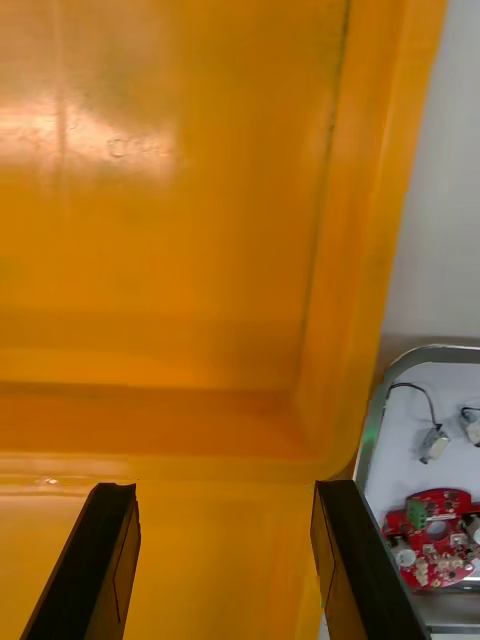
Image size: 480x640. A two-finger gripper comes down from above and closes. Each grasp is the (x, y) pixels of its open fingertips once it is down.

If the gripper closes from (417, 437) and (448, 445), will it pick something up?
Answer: Yes

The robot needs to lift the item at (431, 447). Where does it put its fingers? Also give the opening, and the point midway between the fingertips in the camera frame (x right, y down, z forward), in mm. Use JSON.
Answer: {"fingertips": [[412, 439], [448, 450]], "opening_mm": 32, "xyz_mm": [152, 102, 295]}

